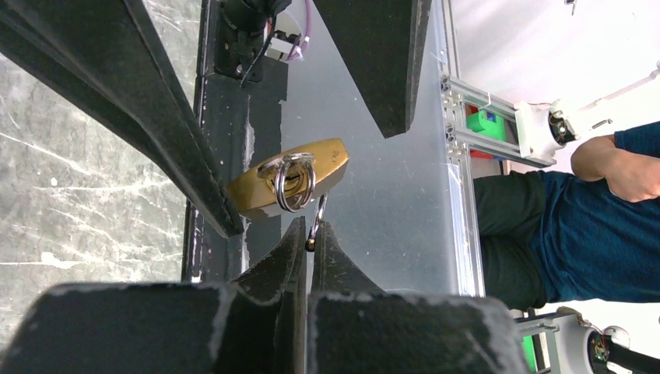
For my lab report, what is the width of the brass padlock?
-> 1.6 centimeters
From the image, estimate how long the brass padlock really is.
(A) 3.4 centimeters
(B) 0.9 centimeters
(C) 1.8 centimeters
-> A
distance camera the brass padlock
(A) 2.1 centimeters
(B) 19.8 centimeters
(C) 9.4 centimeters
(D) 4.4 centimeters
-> C
